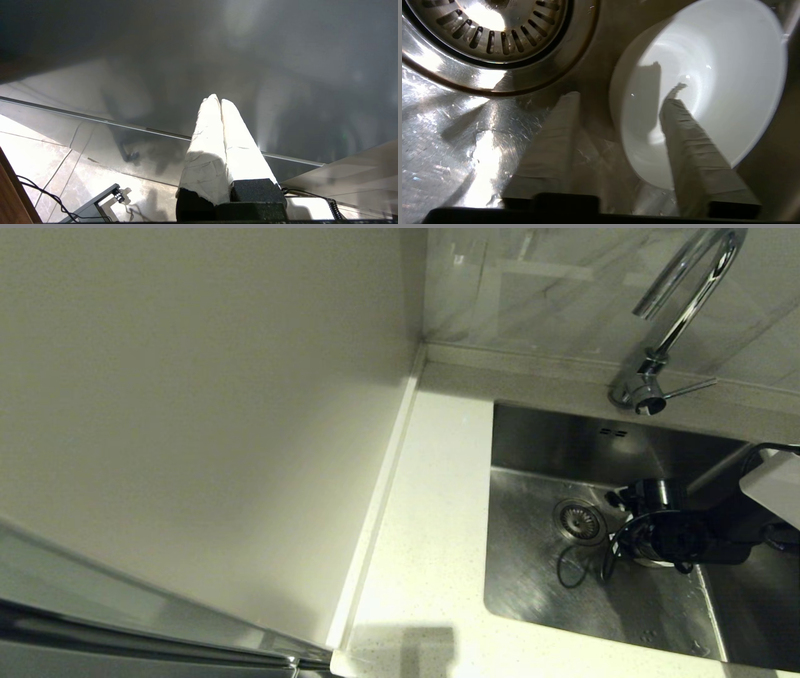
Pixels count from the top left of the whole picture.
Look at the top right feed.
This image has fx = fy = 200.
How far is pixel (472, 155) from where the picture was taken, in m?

approx. 0.138 meters

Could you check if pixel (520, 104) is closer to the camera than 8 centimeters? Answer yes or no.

no

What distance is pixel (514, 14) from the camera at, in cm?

approx. 12.6 centimeters

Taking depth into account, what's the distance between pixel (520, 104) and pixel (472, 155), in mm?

approx. 48 millimeters

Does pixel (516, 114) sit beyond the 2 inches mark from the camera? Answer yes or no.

yes

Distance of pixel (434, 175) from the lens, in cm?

approx. 13.8 centimeters

